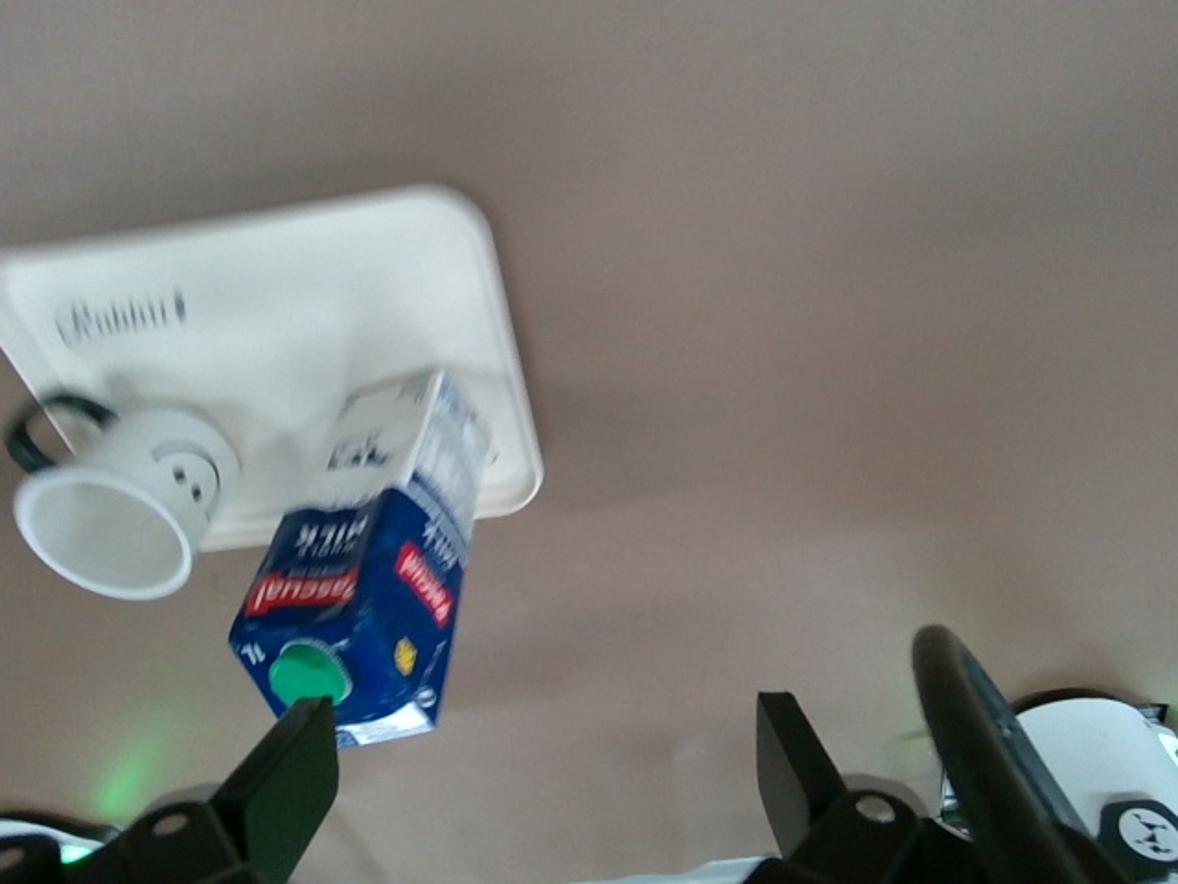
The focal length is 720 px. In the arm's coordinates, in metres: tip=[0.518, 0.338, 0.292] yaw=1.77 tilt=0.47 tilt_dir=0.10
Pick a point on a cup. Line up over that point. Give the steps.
Cup: pixel (116, 516)
Spot straight below the gripper: (592, 266)
Gap right in the picture ≈ -0.293 m
Gap up in the picture ≈ -0.135 m
Picture right, in the arm's axes = (cos(yaw), sin(yaw)) = (cos(1.77), sin(1.77)) = (-0.198, 0.980)
Picture up, in the arm's axes = (-sin(yaw), cos(yaw)) = (-0.980, -0.198)
Move = gap right × picture right + gap up × picture up = -0.293 × (-0.198, 0.980) + (-0.135) × (-0.980, -0.198) = (0.190, -0.260) m
Goal = tip + move = (0.518, 0.338) + (0.190, -0.260) = (0.708, 0.078) m
Length of the move = √(0.190² + (-0.260)²) = 0.322 m
Already lined up (within 0.02 m)? 0.322 ≥ 0.02, so no
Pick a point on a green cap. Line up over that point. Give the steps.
Green cap: pixel (304, 671)
Spot straight below the gripper: (592, 266)
Gap right in the picture ≈ -0.110 m
Gap up in the picture ≈ -0.093 m
Picture right, in the arm's axes = (cos(yaw), sin(yaw)) = (cos(1.77), sin(1.77)) = (-0.198, 0.980)
Picture up, in the arm's axes = (-sin(yaw), cos(yaw)) = (-0.980, -0.198)
Move = gap right × picture right + gap up × picture up = -0.110 × (-0.198, 0.980) + (-0.093) × (-0.980, -0.198) = (0.113, -0.089) m
Goal = tip + move = (0.518, 0.338) + (0.113, -0.089) = (0.631, 0.249) m
Length of the move = √(0.113² + (-0.089)²) = 0.144 m
Already lined up (within 0.02 m)? 0.144 ≥ 0.02, so no
